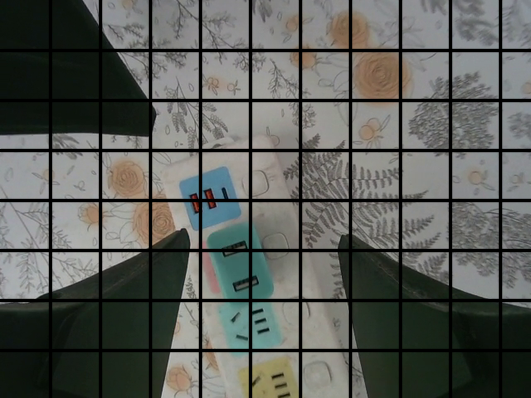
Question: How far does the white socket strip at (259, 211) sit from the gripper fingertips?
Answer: About 6 centimeters.

